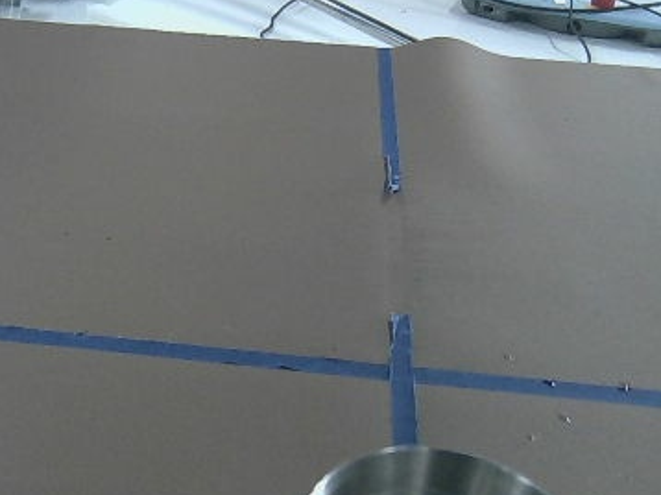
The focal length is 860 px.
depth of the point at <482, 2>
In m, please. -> 1.14
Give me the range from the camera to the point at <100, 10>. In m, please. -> 1.00
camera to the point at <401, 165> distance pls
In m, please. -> 0.52
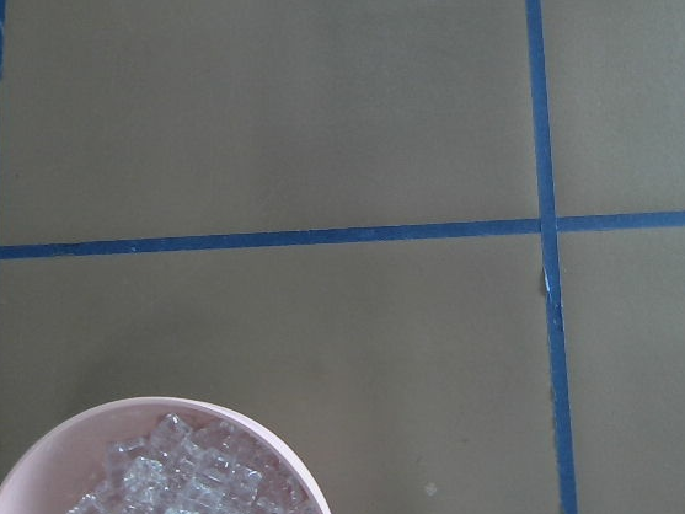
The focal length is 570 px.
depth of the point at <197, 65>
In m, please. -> 0.42
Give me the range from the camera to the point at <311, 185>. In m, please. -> 0.40
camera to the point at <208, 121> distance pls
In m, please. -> 0.42
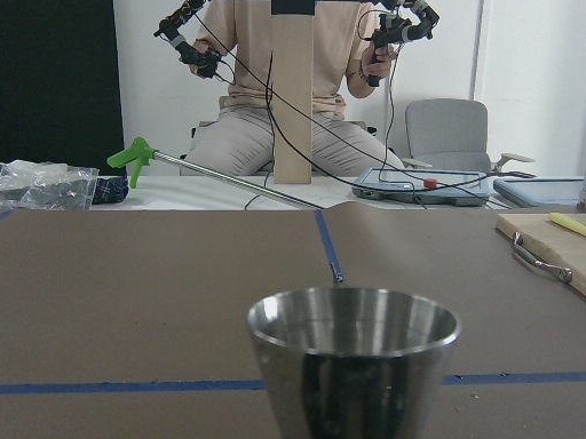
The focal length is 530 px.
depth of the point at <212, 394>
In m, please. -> 0.33
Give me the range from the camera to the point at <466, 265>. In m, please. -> 0.53
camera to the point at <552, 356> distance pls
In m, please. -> 0.37
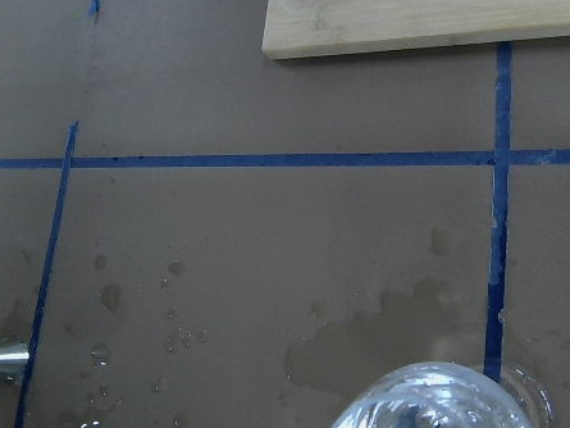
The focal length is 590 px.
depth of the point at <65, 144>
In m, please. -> 0.58
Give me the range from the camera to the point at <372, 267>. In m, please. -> 0.42
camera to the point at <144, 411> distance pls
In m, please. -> 0.48
